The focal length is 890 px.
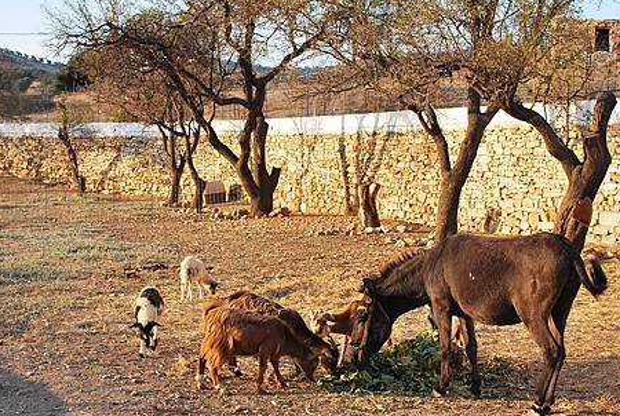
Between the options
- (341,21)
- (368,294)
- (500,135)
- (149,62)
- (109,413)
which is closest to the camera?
(109,413)

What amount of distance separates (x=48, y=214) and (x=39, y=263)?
11.4 m

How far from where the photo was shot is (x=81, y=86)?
45209 millimetres

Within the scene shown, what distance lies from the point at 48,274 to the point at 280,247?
5.28m

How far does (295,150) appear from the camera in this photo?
27.2 m

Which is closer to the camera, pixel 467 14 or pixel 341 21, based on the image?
pixel 467 14

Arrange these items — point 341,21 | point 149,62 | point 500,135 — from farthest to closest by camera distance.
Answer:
point 149,62 > point 500,135 > point 341,21

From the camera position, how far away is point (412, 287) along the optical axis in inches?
332

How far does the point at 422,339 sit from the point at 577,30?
7.26 meters

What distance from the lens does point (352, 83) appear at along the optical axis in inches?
670

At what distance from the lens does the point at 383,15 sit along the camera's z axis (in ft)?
49.0

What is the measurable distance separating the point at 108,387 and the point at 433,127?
10651mm

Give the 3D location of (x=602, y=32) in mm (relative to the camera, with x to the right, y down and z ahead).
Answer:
(9614, -5772, 29687)

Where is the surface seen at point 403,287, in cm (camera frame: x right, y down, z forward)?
(88, 75, 846)

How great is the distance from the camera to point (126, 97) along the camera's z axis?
99.7 feet

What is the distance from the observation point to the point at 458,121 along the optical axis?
2123cm

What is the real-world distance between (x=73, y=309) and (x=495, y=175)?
11098mm

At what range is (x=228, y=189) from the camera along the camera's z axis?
30567mm

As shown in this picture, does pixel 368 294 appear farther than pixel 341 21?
No

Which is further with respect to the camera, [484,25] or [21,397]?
[484,25]

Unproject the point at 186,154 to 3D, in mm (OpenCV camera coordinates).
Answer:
(-4110, -1768, 29532)

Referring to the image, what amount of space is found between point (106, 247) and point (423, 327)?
908 cm

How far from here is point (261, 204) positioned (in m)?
25.4
